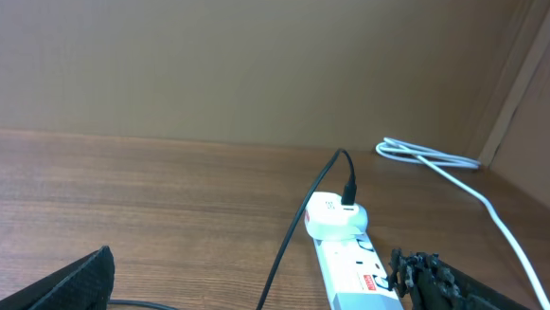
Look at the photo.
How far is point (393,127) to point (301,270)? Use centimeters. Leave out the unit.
43.7

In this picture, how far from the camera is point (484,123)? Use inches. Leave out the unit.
26.6

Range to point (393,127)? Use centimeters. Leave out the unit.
66.8

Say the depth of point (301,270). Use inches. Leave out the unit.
13.5

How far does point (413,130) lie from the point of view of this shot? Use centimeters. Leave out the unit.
67.4

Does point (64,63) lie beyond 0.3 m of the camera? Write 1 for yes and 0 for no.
1

